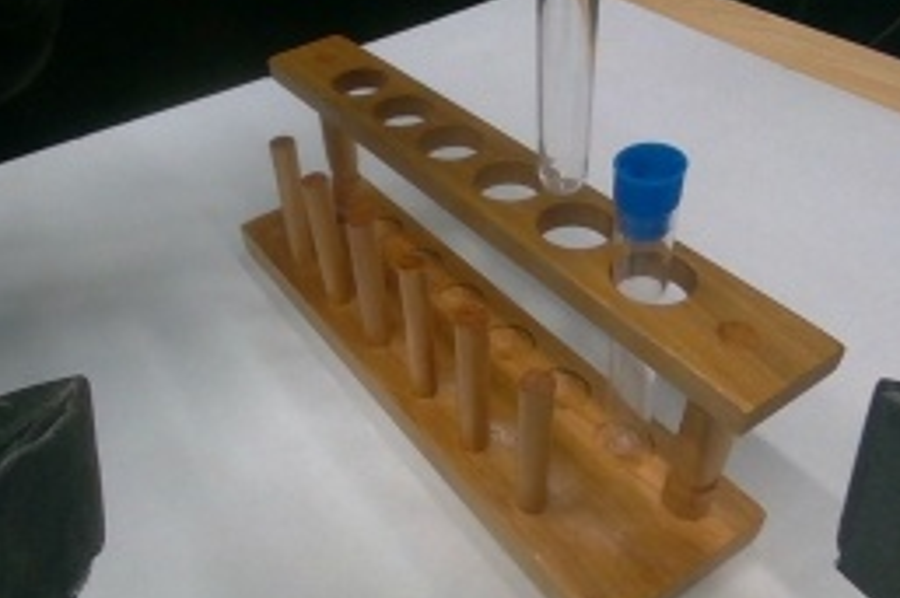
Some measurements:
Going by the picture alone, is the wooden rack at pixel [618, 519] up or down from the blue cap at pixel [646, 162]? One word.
down

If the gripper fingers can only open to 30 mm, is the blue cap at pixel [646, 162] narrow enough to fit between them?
yes

